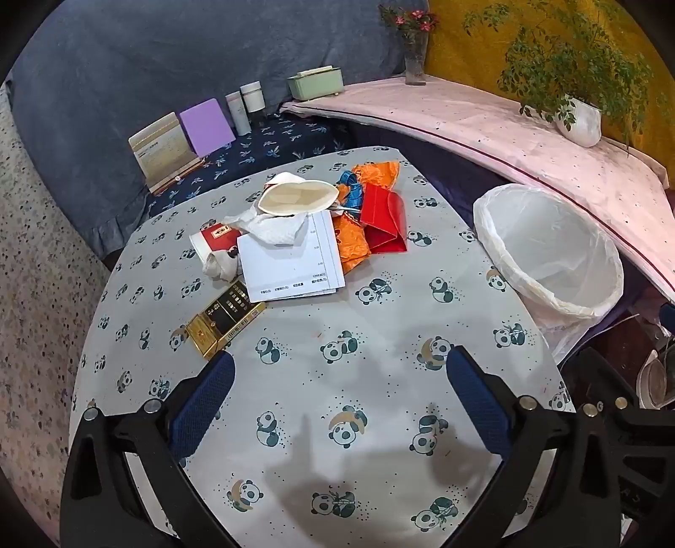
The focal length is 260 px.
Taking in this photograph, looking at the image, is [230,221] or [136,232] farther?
[136,232]

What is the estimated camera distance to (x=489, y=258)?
0.897 feet

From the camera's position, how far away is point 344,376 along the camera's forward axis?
0.724ft

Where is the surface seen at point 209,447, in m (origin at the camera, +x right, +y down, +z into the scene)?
(-0.123, 0.166, 0.183)

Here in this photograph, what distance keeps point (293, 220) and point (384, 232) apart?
10.6 cm

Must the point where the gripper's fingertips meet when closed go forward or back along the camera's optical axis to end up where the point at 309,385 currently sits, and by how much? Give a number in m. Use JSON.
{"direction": "forward", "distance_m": 0.088}

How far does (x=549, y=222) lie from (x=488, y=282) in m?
0.254

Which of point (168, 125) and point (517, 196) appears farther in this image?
point (168, 125)

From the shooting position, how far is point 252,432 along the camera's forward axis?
0.636 feet

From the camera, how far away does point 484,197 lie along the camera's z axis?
314 mm

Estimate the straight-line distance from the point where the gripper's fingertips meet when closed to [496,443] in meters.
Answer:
0.090

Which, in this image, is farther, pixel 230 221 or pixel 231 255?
pixel 231 255

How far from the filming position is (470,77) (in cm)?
80.8

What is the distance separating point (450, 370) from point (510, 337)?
0.524 feet

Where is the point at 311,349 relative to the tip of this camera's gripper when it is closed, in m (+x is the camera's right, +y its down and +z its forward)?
(-0.025, 0.038, 0.113)

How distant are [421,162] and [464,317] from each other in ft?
2.086

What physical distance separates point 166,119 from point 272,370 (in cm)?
97.6

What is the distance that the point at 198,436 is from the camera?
68mm

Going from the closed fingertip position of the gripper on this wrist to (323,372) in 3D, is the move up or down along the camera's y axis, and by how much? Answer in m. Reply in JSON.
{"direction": "down", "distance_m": 0.055}

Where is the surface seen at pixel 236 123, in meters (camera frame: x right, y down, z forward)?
(-0.411, -0.601, 0.857)

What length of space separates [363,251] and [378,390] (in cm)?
13.5

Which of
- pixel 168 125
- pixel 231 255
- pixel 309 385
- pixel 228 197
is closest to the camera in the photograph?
pixel 309 385

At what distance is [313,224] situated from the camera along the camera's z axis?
250 millimetres

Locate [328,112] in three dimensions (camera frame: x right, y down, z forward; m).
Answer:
(-0.034, -0.517, 0.719)

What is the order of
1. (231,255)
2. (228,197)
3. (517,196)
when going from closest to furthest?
(231,255)
(517,196)
(228,197)

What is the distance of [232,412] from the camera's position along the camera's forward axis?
0.207 m

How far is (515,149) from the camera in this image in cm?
38.1
